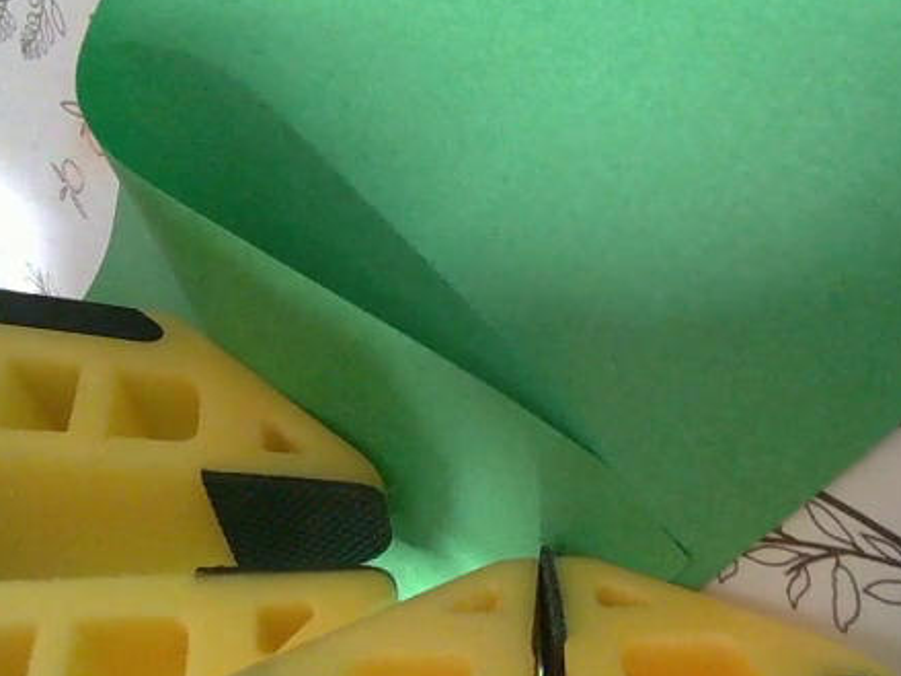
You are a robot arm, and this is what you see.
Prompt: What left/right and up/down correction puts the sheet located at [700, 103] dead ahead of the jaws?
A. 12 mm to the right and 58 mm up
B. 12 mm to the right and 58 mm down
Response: A.

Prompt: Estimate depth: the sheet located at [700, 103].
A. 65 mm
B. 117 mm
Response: A.

